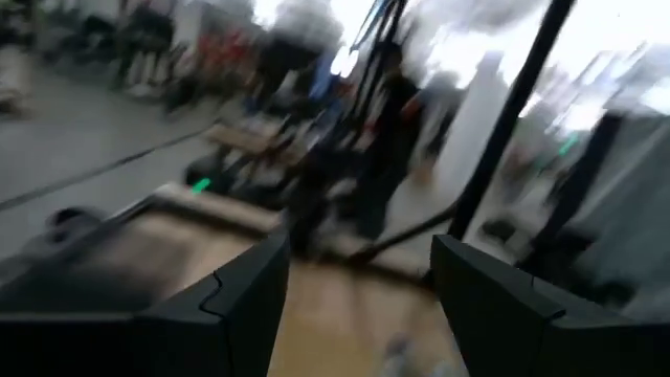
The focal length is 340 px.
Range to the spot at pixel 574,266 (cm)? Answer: ~75.6 centimeters.
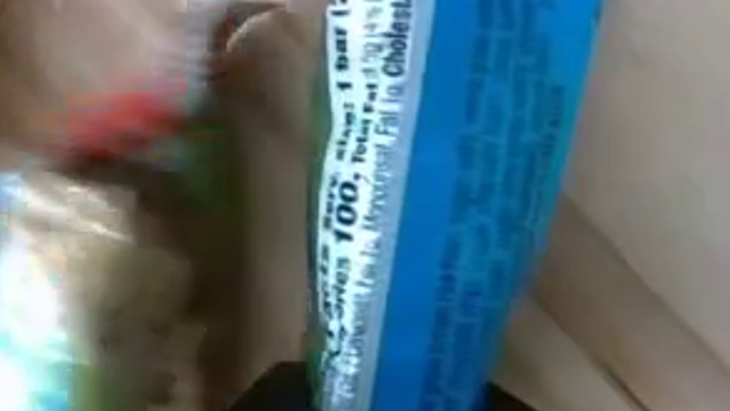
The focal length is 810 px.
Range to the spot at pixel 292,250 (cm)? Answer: ~11.3 centimeters.
